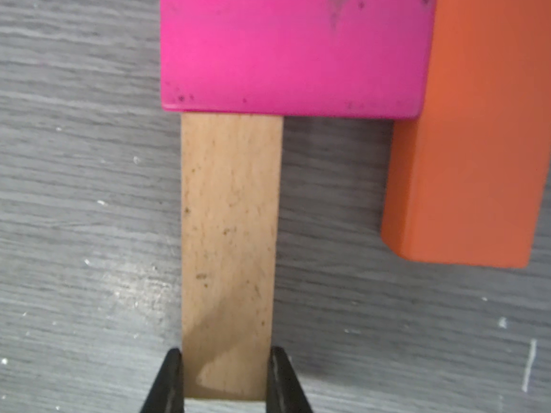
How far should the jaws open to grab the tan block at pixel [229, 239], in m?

0.023 metres.

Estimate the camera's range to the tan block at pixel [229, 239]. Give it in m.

0.077 metres.

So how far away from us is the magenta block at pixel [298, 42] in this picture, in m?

0.070 metres.

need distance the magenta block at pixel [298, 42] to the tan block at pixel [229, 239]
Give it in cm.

4.5 centimetres.

